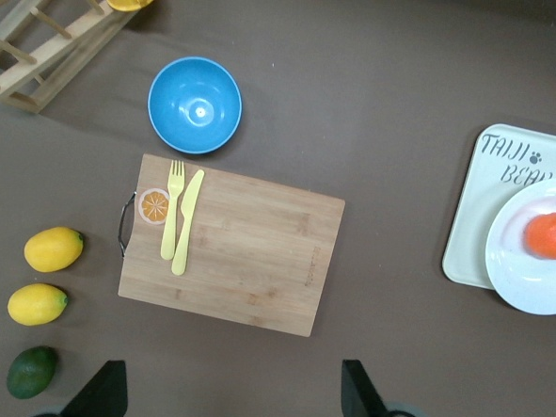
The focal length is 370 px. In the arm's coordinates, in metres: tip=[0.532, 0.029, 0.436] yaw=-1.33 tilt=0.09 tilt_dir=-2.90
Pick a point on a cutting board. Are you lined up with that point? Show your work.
Cutting board: at (262, 235)
Where the gripper would land: (251, 222)
Error right in the image ≈ 0.016 m
Error up in the image ≈ -0.022 m
Image right, in the arm's axes = (cos(yaw), sin(yaw)) = (cos(-1.33), sin(-1.33)) = (0.238, -0.971)
Image up, in the arm's axes = (-sin(yaw), cos(yaw)) = (0.971, 0.238)
Move = error right × image right + error up × image up = 0.016 × (0.238, -0.971) + (-0.022) × (0.971, 0.238) = (-0.018, -0.021) m
Target = tip + move = (0.532, 0.029) + (-0.018, -0.021) = (0.514, 0.008) m
Length of the move = √((-0.018)² + (-0.021)²) = 0.028 m
Lined up (within 0.02 m)? 0.028 ≥ 0.02, so no
